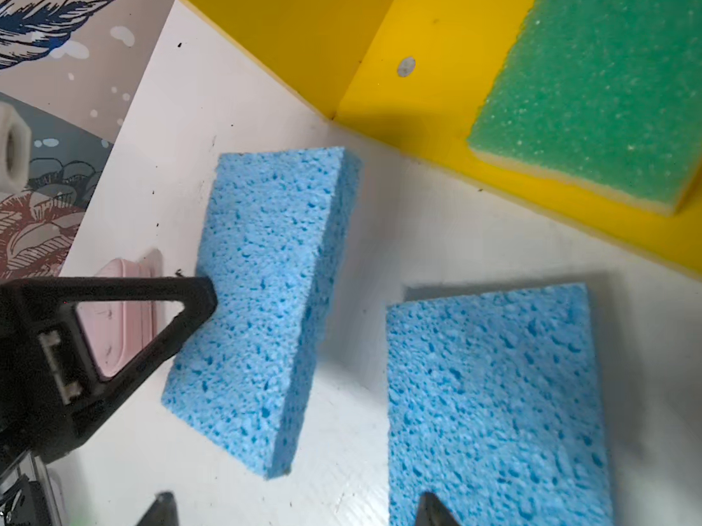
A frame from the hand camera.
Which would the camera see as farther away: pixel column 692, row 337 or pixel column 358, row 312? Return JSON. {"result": "pixel column 358, row 312"}
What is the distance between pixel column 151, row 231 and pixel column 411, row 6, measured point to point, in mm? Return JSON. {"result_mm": 261}
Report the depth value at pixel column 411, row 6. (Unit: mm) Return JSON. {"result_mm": 232}
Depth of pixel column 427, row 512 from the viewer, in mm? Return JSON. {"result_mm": 88}
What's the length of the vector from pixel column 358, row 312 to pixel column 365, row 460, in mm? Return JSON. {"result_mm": 65}
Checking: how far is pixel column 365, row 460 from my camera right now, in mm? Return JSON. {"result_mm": 200}
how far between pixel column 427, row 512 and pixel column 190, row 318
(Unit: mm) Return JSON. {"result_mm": 131}
